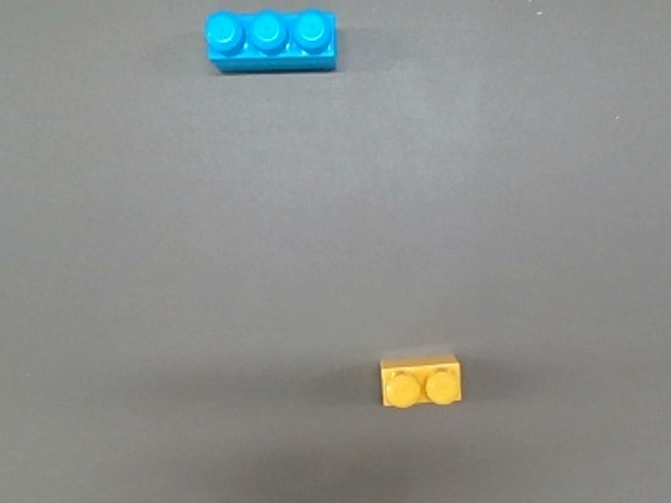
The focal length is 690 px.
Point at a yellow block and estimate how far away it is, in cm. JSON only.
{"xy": [421, 382], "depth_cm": 54.1}
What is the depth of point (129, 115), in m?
0.55
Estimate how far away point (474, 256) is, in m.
0.56
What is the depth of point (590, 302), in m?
0.57
